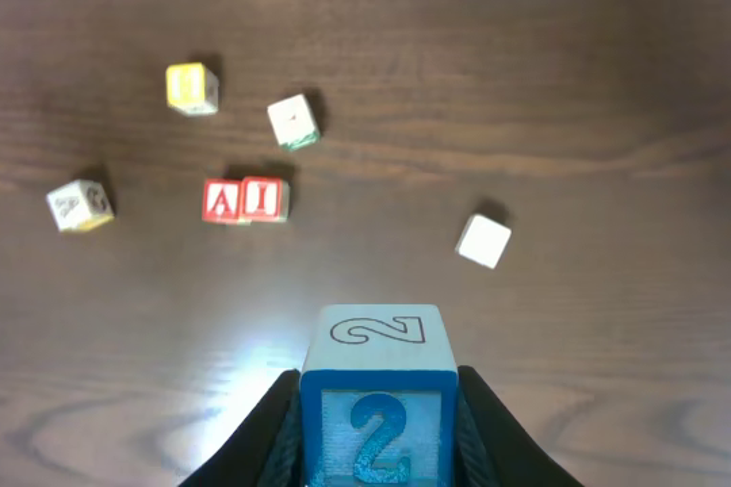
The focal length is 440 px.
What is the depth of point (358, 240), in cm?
36.4
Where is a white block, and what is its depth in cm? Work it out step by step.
Position in the image: (485, 237)
Edge pixels: (474, 260), (492, 220)
Apparent size = √((492 − 474)² + (260 − 220)²) = 44 px
Actual size ≈ 3.2 cm
Distance from the camera = focal length × actual size / apparent size = 440 × 3.2 / 44 = 32.0 cm
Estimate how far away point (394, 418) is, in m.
0.080
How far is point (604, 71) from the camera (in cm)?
35.7
